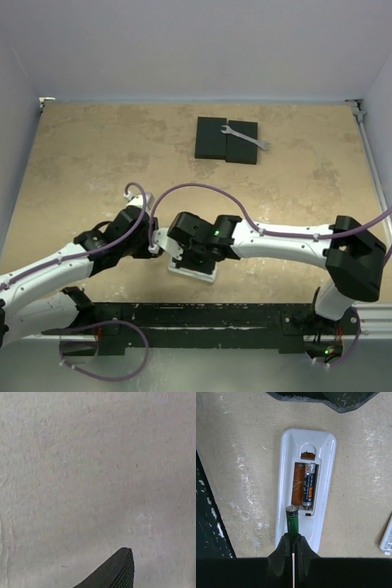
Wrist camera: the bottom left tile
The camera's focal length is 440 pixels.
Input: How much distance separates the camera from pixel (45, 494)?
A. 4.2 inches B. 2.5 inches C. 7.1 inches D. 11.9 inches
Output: C
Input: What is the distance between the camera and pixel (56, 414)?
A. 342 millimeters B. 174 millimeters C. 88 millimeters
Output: B
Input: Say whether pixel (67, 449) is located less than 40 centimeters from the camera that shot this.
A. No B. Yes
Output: B
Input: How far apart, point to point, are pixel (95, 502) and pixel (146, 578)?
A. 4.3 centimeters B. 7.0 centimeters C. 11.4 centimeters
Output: A
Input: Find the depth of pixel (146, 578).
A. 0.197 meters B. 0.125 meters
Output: A
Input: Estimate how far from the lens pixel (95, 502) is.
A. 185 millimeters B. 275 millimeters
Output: A
